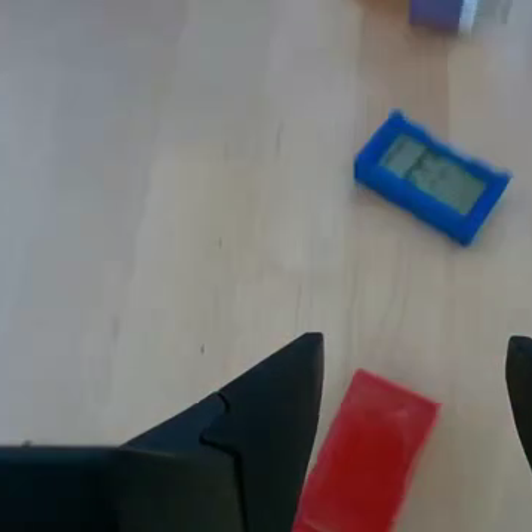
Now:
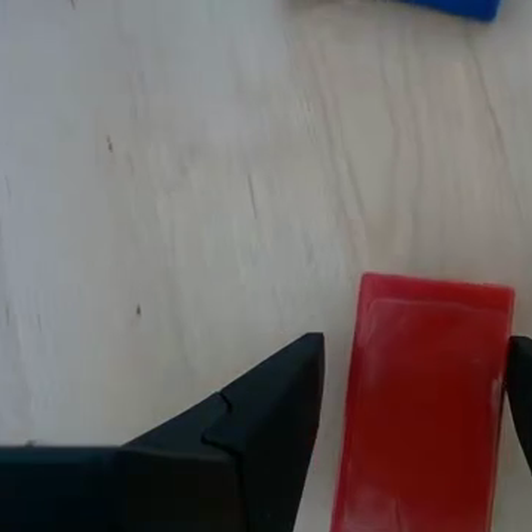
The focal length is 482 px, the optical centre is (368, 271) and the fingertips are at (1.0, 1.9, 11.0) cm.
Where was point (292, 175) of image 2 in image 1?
[326, 298]
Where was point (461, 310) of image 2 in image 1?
[408, 407]
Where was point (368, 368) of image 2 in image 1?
[342, 431]
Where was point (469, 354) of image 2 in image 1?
[404, 436]
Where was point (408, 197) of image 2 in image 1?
[390, 332]
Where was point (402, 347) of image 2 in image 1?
[366, 416]
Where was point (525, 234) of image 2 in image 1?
[452, 371]
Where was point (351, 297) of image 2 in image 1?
[344, 381]
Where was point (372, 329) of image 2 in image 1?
[353, 404]
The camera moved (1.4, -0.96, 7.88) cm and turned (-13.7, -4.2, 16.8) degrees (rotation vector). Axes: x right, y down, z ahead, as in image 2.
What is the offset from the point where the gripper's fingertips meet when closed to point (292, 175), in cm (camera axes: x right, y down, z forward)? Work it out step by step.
Same point in image 1: (326, 298)
Lens distortion: small
With the camera's turn undone = (326, 298) rotated by (13.7, 4.2, -16.8) degrees = (353, 189)
Parallax in x = 353 - 292 = 61 px
Pixels from centre = 353 - 368 = -15 px
Depth = (focal length × move right - pixels from centre × move ahead) / parallax = (482 × 1.4 - (-15) × 7.88) / 61 = (674.8 - (-118.2)) / 61 = 793 / 61 = 13.0 cm
Right of the camera = (x - centre x) × depth / focal length = (292 - 368) × 13.0 / 482 = -2.0 cm
Down from the camera = (y - centre y) × depth / focal length = (175 - 271) × 13.0 / 482 = -2.6 cm
Offset = (right, down, depth) - fingertips = (-2.0, -2.6, 13.0) - (1.0, 1.9, 11.0) = (-3.0, -4.5, 2.0) cm
Between the fingers? no
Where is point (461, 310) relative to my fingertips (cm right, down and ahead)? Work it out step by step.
Same point in image 1: (408, 407)
Lens distortion: small
With the camera's turn undone = (408, 407) rotated by (13.7, 4.2, -16.8) degrees = (462, 269)
Parallax in y = 269 - 310 = -41 px
Pixels from centre = 269 - 271 = -2 px
Depth = (focal length × move down - pixels from centre × move ahead) / parallax = (482 × (-0.96) - (-2) × 7.88) / (-41) = (-462.72 - (-15.76)) / (-41) = -446.96 / (-41) = 10.9 cm
Right of the camera = (x - centre x) × depth / focal length = (461 - 368) × 10.9 / 482 = 2.1 cm
Down from the camera = (y - centre y) × depth / focal length = (310 - 271) × 10.9 / 482 = 0.9 cm
Offset = (right, down, depth) - fingertips = (2.1, 0.9, 10.9) - (1.0, 1.9, 11.0) = (1.1, -1.0, -0.1) cm
Between the fingers? yes
